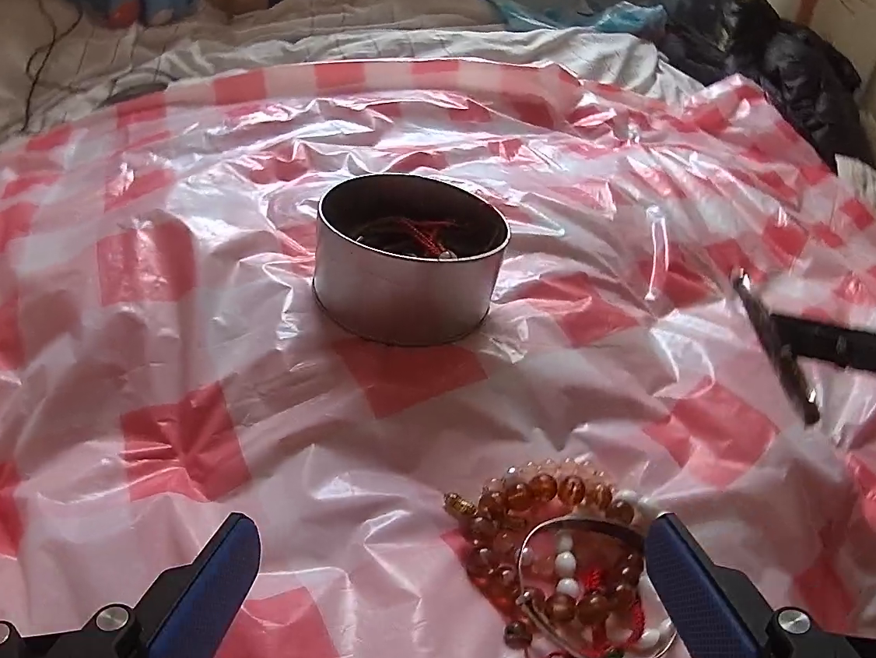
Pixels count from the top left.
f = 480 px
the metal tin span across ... 0.087 m
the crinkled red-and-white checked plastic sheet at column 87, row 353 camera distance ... 0.173 m
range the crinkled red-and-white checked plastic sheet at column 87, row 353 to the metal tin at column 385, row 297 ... 0.144 m
